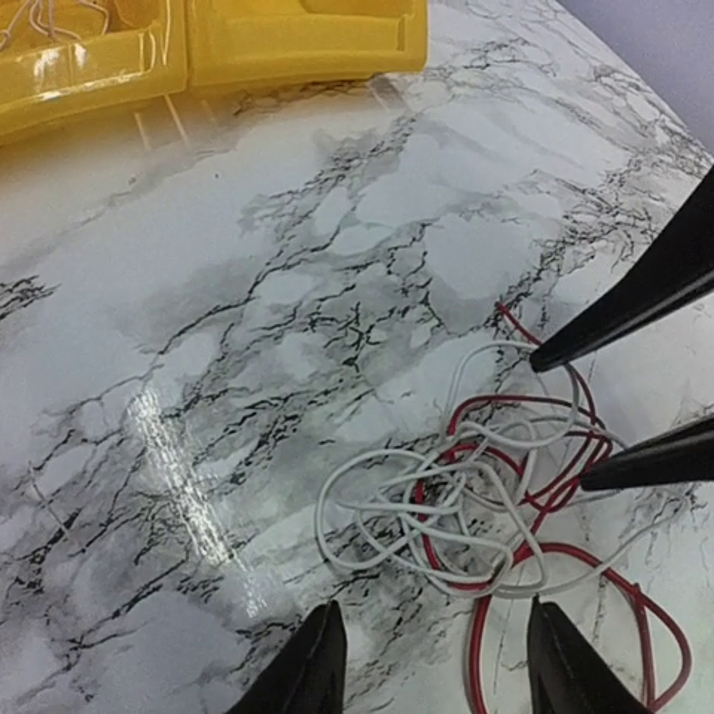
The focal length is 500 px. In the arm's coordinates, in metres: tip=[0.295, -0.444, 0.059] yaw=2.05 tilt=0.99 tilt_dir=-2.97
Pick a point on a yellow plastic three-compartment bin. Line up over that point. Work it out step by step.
Yellow plastic three-compartment bin: at (156, 58)
Where the gripper would land: (367, 623)
Offset right in the image ≈ -0.107 m
Offset up in the image ≈ 0.171 m
Image right, in the arm's axes = (cos(yaw), sin(yaw)) = (cos(2.05), sin(2.05)) = (-0.461, 0.887)
Image up, in the arm's axes = (-sin(yaw), cos(yaw)) = (-0.887, -0.461)
Move = offset right × image right + offset up × image up = -0.107 × (-0.461, 0.887) + 0.171 × (-0.887, -0.461) = (-0.102, -0.174) m
Target = tip + move = (0.295, -0.444) + (-0.102, -0.174) = (0.193, -0.618) m
Distance to move = √((-0.102)² + (-0.174)²) = 0.202 m
Lined up before the move (within 0.02 m)? 0.202 ≥ 0.02, so no
